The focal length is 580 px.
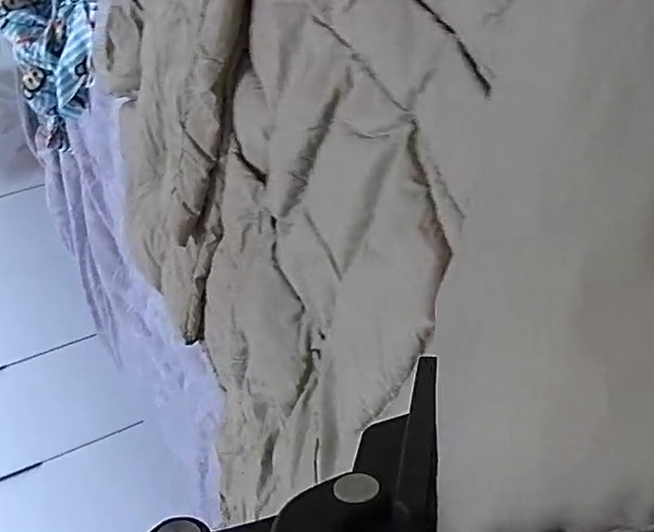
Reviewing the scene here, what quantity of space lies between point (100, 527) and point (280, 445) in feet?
5.583

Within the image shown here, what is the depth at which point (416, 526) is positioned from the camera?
0.076 m

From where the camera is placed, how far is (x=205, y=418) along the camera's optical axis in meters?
0.762

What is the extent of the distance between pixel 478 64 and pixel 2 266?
2.381 metres

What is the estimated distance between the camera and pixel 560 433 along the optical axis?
0.062 meters

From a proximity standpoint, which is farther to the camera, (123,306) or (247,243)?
(123,306)

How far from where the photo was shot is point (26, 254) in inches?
84.88

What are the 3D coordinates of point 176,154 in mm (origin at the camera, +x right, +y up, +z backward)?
(-119, 83, -432)

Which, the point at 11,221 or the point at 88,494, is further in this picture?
the point at 11,221

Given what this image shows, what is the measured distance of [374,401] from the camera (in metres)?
0.242

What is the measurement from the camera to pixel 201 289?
515 millimetres

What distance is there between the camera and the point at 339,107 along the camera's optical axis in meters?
0.239

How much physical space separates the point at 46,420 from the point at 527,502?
6.966 feet

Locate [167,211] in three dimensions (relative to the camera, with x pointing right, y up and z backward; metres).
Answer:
(-0.138, 0.044, -0.478)

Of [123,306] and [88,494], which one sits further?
[88,494]

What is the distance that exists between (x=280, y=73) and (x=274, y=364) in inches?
6.59

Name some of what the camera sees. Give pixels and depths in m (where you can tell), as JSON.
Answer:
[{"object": "beige quilted puffer jacket", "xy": [571, 58]}, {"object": "blue patterned cloth", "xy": [45, 12], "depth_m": 0.903}]

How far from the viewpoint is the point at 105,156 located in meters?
0.843
